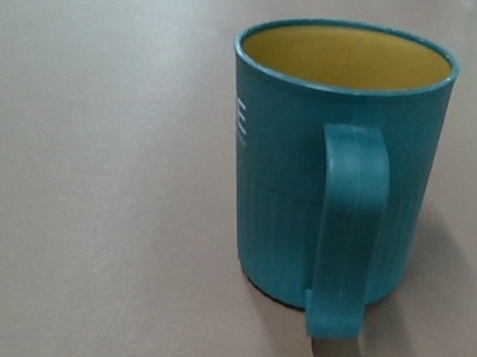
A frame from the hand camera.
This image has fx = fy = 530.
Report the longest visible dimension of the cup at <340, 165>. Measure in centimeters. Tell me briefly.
Estimated 11.8 cm.
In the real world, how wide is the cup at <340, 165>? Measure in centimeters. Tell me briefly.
About 7.0 cm, judging by the image.
